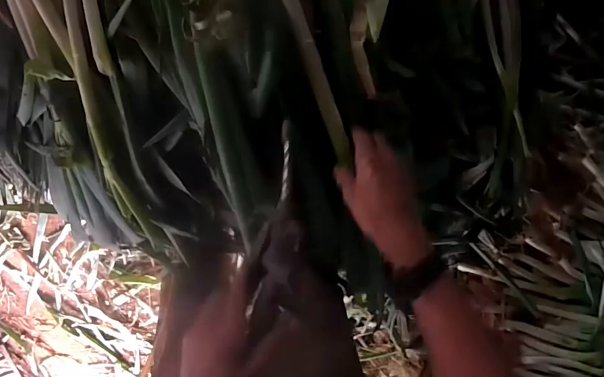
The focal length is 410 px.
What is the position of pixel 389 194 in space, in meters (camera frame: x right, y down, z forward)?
(0.101, 0.008, 0.460)

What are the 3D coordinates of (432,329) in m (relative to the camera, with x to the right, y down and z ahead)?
(0.137, 0.143, 0.381)

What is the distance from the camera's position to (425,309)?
39.6cm

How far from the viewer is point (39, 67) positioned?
0.472 metres

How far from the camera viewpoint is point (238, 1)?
44.1 centimetres

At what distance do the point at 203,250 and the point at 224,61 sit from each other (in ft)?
1.327

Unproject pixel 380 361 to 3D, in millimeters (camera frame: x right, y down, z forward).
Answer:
(304, 623, 1367)

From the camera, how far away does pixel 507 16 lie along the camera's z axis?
630mm

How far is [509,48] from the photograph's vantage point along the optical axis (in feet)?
2.132

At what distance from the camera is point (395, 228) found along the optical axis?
0.454 metres

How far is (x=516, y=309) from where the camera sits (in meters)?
1.068

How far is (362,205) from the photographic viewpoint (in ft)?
1.495

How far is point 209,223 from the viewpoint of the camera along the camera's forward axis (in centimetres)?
70.8
